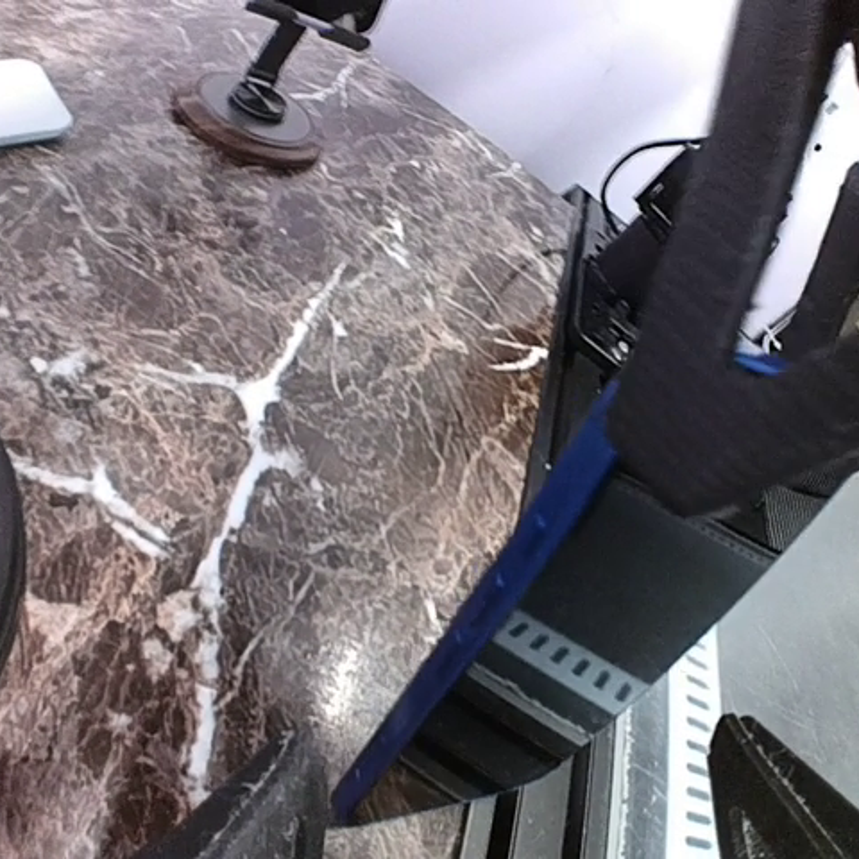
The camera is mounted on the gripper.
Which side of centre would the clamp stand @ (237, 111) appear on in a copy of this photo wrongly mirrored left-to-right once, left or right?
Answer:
right
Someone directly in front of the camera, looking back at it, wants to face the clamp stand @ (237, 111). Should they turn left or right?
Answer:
right
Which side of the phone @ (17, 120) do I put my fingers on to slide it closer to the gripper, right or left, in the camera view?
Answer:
left
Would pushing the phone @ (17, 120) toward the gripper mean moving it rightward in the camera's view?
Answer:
yes
